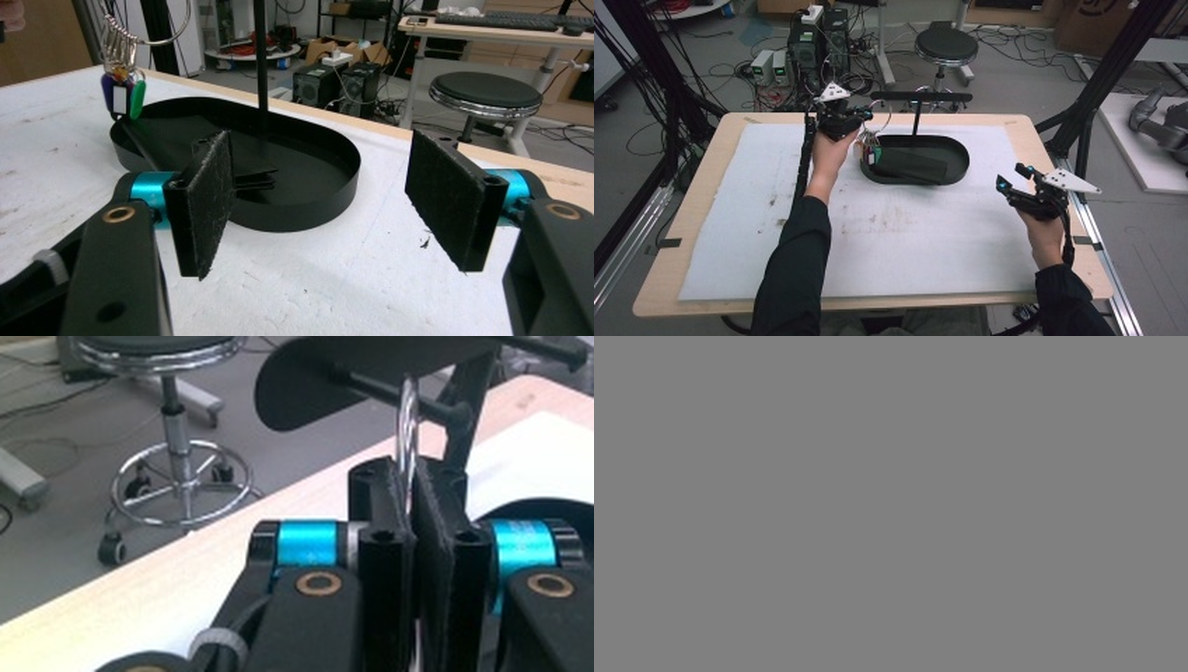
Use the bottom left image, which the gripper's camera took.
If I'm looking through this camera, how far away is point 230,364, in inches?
82.7 in
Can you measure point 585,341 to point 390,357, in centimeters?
188.7 cm
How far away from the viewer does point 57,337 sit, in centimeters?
213.7 cm
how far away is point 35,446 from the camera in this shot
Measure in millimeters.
1627 mm
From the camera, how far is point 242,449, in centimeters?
162.1 cm
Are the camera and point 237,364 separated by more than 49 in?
yes
